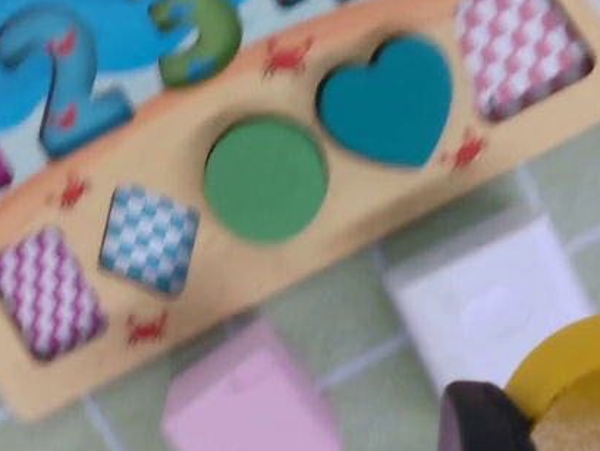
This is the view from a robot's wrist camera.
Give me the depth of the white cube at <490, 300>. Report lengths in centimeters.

24.0

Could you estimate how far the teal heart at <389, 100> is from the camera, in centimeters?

24.8

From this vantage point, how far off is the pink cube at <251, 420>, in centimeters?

23.3

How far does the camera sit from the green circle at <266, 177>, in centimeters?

25.0

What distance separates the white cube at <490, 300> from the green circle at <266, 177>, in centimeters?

7.0

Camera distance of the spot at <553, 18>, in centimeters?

25.5

